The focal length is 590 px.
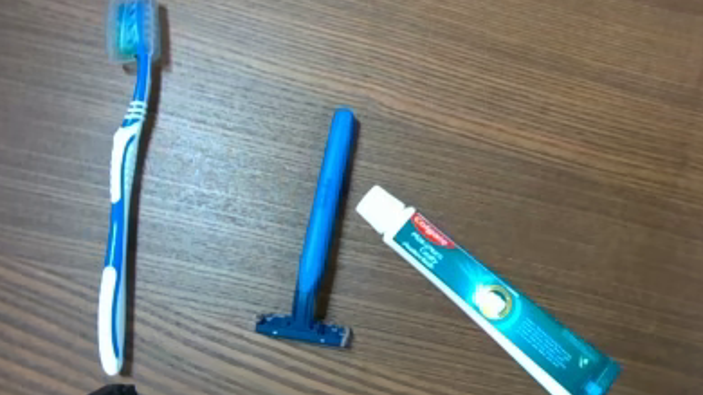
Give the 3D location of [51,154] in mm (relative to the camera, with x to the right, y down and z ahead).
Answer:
(-147, -21, 310)

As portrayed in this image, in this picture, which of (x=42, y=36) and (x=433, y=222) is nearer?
(x=433, y=222)

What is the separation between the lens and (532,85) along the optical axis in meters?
0.293

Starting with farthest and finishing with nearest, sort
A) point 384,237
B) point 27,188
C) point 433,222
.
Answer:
point 27,188 > point 433,222 > point 384,237

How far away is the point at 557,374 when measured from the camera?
0.257m

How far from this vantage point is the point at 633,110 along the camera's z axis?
28.5cm

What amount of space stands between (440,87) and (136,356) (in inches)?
7.73

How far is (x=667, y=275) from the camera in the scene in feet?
0.878

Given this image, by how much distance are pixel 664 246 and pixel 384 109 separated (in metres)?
0.155

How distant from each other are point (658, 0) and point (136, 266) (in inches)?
11.81

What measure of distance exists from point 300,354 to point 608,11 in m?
0.236

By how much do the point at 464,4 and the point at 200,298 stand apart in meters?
0.199

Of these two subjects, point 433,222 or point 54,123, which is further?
point 54,123

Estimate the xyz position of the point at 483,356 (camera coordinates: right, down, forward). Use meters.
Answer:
(0.063, 0.075, 0.270)

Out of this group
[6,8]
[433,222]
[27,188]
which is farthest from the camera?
[6,8]

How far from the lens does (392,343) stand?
0.905ft

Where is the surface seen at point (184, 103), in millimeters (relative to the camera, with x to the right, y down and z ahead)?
(-83, -47, 309)

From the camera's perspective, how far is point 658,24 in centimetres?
29.2

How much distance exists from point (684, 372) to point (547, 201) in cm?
10.4

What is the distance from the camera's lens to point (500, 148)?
28.8 cm

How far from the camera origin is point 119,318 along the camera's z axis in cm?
28.8

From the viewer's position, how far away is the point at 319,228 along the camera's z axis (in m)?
0.278

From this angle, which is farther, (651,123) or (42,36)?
(42,36)
